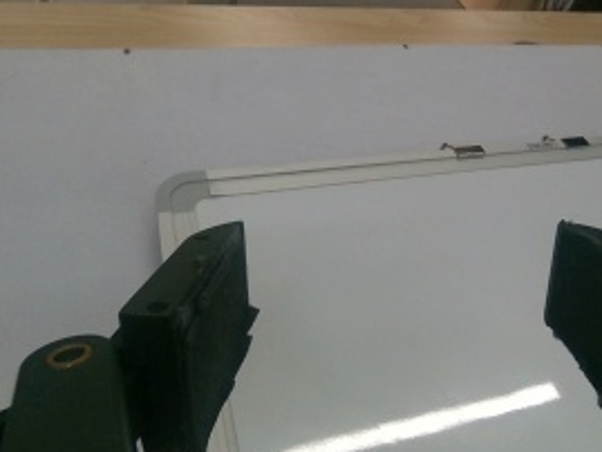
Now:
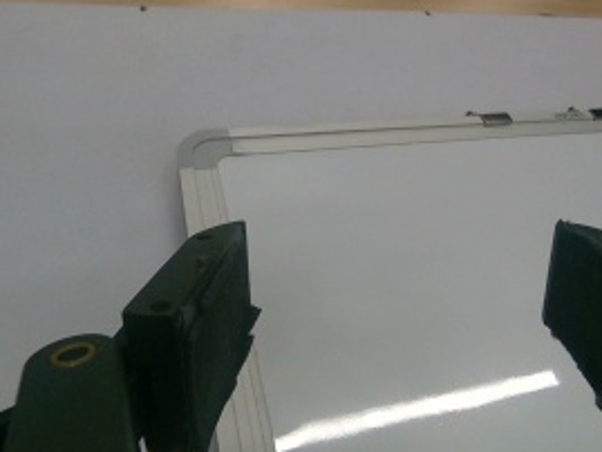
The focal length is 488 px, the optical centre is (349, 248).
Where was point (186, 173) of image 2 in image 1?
[164, 217]
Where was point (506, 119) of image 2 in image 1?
[480, 152]
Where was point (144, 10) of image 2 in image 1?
[128, 52]
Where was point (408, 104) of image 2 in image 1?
[384, 138]
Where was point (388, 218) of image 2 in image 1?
[362, 254]
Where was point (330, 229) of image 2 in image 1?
[304, 267]
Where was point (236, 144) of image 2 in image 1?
[213, 186]
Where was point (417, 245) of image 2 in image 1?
[390, 280]
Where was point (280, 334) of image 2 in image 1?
[254, 374]
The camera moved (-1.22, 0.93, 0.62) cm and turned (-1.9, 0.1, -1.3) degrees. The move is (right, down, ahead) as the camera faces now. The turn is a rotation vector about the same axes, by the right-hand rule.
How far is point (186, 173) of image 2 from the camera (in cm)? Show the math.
Match in image 1: (164, 217)
Lens distortion: small
With the camera's turn undone = (164, 217) rotated by (1.9, -0.1, 1.3) degrees = (163, 196)
Parallax in x = 163 - 186 = -23 px
Pixels from centre = 163 - 349 = -186 px
Depth = (focal length * move right - pixels from centre * move ahead) / parallax = (488 * (-1.22) - (-186) * 0.62) / (-23) = (-595.36 - (-115.32)) / (-23) = -480.04 / (-23) = 20.9 cm
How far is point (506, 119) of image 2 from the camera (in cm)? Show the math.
Match in image 1: (480, 152)
Lens distortion: small
With the camera's turn undone = (480, 152) rotated by (1.9, -0.1, 1.3) degrees = (482, 138)
Parallax in x = 482 - 506 = -24 px
Pixels from centre = 482 - 349 = 133 px
Depth = (focal length * move right - pixels from centre * move ahead) / parallax = (488 * (-1.22) - 133 * 0.62) / (-24) = (-595.36 - 82.46) / (-24) = -677.82 / (-24) = 28.2 cm
